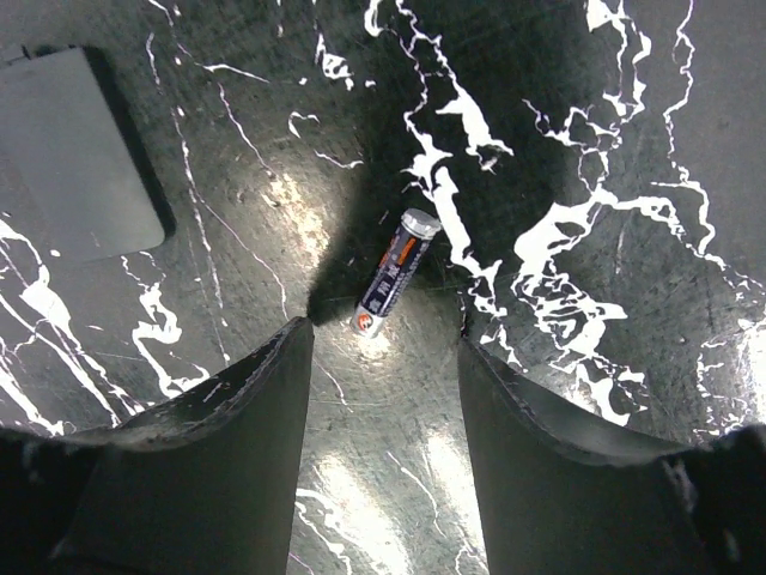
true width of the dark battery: 1.0 centimeters.
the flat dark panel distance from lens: 13.4 centimeters.
